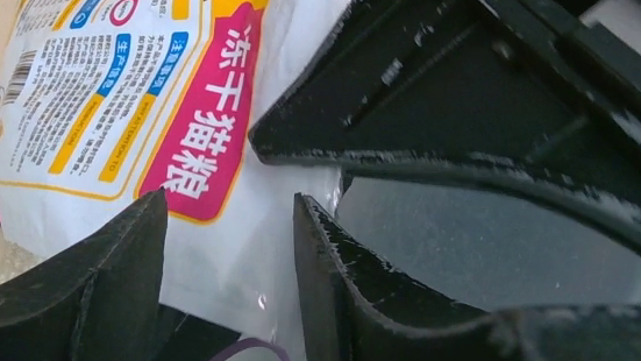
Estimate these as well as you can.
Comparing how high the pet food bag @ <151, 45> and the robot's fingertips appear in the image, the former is higher.
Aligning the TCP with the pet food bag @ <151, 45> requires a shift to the left.
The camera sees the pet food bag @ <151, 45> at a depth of 8 in.
